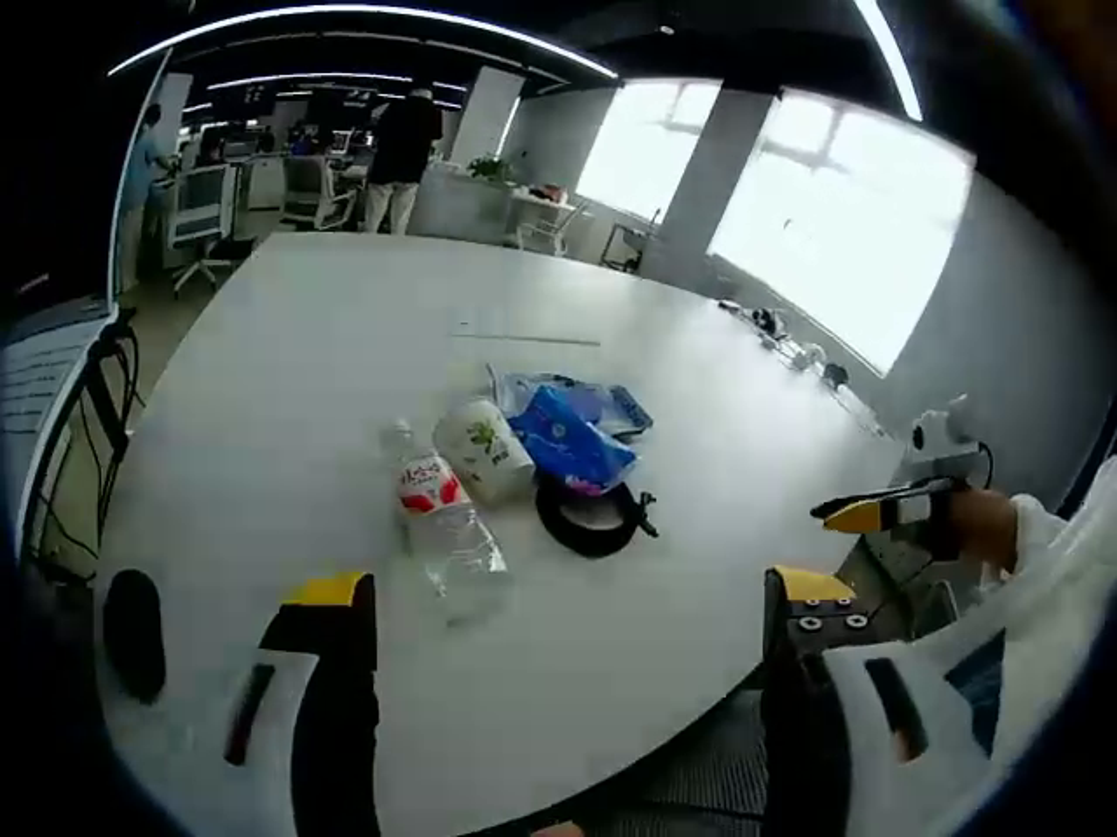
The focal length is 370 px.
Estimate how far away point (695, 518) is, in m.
0.40
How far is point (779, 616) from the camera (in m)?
0.08
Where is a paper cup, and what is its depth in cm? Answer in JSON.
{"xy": [475, 436], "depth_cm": 31.2}
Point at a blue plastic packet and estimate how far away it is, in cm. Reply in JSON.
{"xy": [568, 449], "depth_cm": 37.9}
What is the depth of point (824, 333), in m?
1.98
